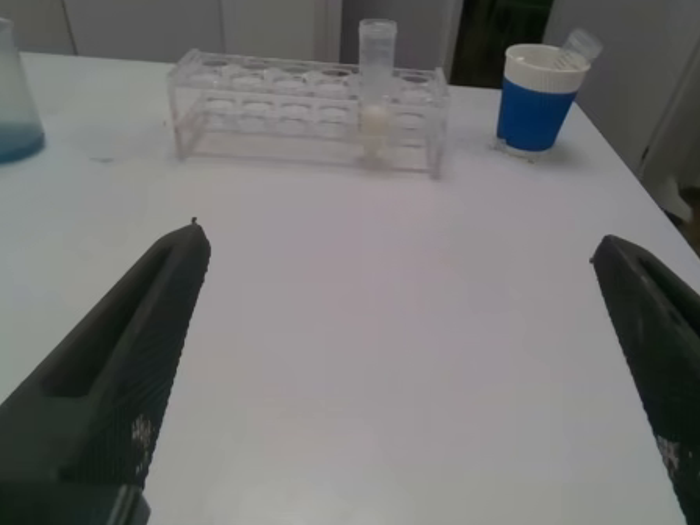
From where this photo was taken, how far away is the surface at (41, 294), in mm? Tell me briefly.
Approximately 318 millimeters.

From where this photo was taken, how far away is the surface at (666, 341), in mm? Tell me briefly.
Approximately 85 millimeters.

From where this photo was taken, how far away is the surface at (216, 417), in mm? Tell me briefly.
Approximately 255 millimeters.

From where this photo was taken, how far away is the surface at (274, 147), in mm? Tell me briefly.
Approximately 478 millimeters.

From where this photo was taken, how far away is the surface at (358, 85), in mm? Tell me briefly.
Approximately 441 millimeters.

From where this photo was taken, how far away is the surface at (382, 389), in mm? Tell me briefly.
Approximately 274 millimeters.

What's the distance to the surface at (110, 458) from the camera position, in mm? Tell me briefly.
72 millimeters from the camera.

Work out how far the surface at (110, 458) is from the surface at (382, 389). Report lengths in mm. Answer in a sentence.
My estimate is 212 millimeters.

